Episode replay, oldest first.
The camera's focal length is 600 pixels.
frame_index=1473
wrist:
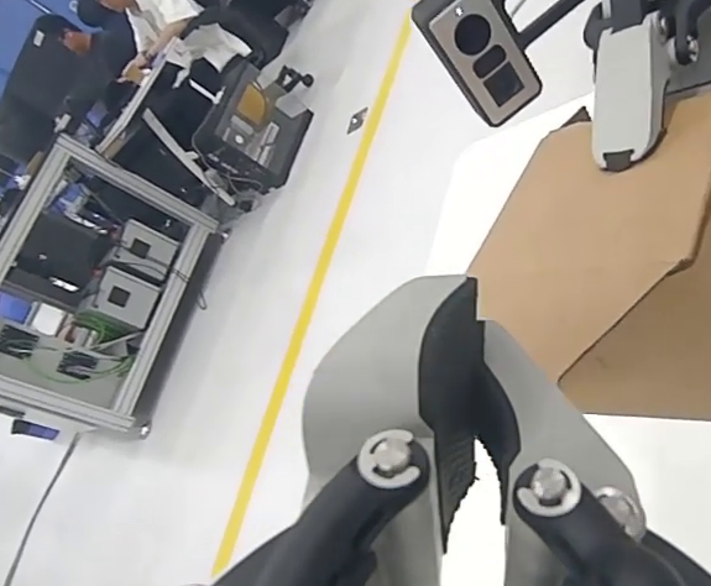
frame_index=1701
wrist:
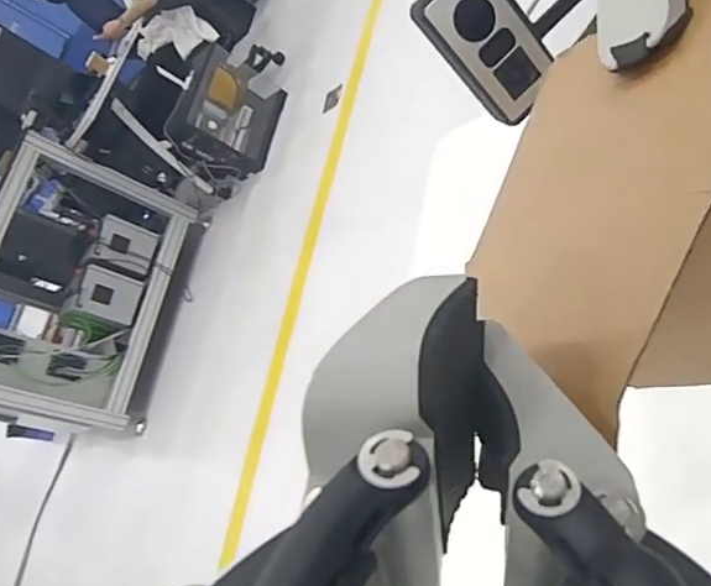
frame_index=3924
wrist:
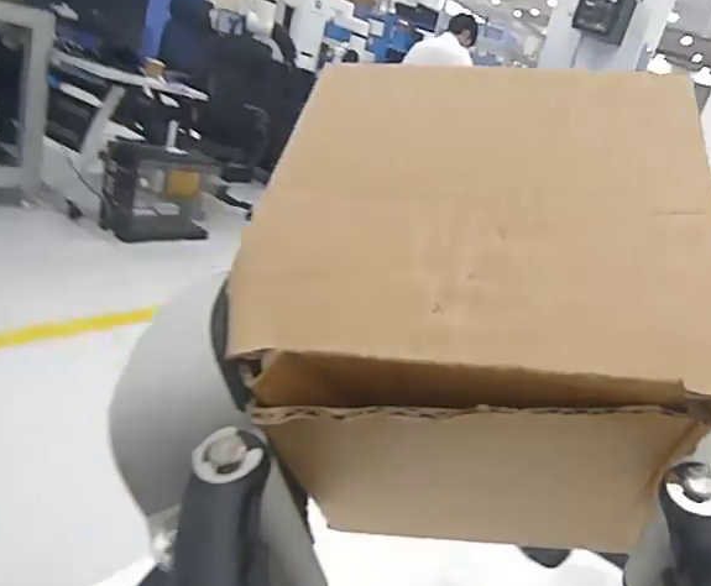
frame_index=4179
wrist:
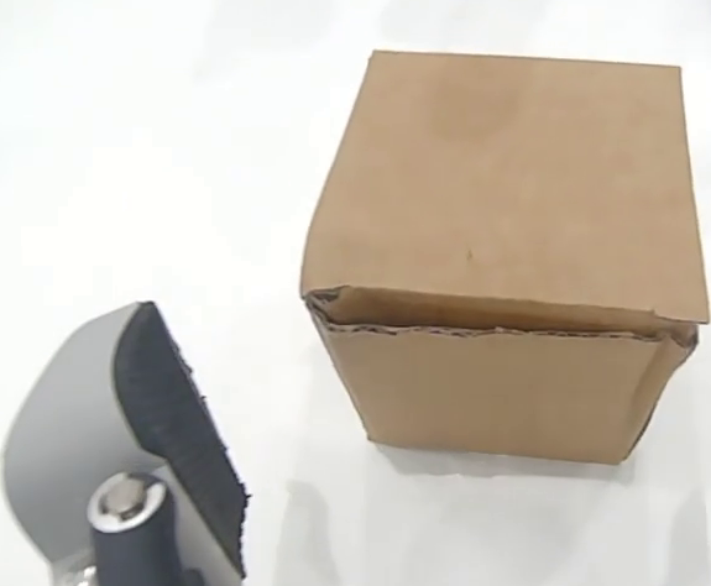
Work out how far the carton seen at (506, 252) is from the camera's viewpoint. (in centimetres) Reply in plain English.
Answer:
Estimated at 12cm.
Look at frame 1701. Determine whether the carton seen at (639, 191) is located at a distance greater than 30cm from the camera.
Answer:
No.
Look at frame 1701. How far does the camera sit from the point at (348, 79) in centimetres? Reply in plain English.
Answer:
270cm from the camera.
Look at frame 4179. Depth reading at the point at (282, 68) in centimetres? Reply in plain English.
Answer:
Roughly 30cm.
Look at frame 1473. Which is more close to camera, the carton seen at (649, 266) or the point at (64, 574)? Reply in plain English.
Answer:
The carton seen at (649, 266) is nearer the lens.
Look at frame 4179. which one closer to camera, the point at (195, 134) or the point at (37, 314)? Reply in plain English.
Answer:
Pretty sure it's the point at (37, 314).
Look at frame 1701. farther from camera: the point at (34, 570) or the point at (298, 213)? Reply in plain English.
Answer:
The point at (34, 570), I'd say.
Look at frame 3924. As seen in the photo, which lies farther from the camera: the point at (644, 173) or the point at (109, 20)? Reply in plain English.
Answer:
The point at (109, 20) is further.
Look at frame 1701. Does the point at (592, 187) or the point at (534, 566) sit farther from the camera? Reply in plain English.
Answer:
The point at (592, 187) sits farther back.
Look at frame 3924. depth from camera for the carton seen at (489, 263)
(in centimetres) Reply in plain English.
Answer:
It's about 9cm away.
